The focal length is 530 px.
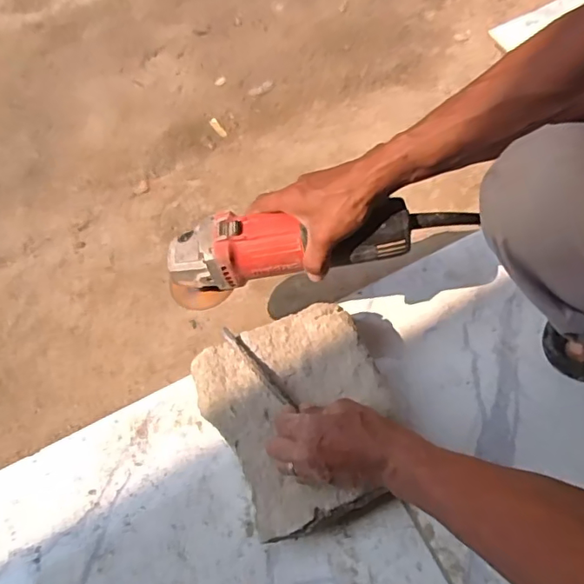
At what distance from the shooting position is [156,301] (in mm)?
766

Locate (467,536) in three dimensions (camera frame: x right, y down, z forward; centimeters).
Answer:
(11.5, 16.1, 34.8)

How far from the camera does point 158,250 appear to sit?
0.876 meters

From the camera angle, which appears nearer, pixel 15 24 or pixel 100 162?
pixel 100 162

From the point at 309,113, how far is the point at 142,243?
19.30 inches

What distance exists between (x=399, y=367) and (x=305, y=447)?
21.3 cm

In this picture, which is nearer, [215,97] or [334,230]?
[334,230]

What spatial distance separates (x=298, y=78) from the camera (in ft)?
3.916

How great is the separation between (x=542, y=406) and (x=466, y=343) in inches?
4.27

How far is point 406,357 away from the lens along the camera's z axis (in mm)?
634

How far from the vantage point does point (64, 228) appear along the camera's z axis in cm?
105.3

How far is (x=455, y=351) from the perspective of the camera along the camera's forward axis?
2.085 ft

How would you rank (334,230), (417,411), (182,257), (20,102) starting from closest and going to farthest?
1. (334,230)
2. (182,257)
3. (417,411)
4. (20,102)

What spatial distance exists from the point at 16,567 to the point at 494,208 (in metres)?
0.590

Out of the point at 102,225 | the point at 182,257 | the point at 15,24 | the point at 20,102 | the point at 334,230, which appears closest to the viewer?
the point at 334,230

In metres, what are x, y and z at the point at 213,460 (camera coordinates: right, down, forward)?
(-0.089, 0.190, 0.599)

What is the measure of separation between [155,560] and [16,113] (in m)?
1.031

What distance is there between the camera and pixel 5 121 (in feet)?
3.817

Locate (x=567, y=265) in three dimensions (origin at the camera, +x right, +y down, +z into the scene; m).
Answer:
(0.179, -0.017, 0.345)

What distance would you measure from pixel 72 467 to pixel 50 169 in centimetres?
73.4

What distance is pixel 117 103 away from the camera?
1.194 metres

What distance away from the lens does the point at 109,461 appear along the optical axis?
604 millimetres

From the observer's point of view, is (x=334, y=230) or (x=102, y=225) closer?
(x=334, y=230)
